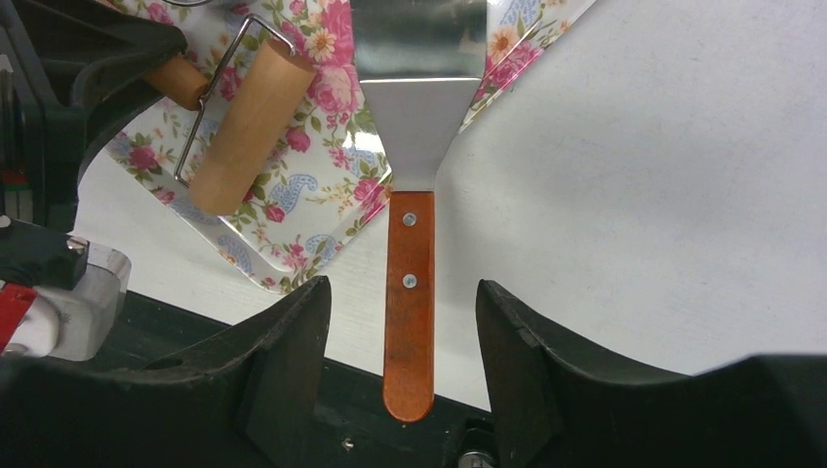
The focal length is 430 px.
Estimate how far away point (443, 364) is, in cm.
30.9
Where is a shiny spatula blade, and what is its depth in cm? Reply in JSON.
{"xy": [417, 36], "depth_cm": 22.4}
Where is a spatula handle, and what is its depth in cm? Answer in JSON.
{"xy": [409, 299], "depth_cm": 21.5}
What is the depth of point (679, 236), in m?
0.246
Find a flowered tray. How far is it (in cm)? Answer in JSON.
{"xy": [317, 195], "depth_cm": 27.1}
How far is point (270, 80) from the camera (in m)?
0.218
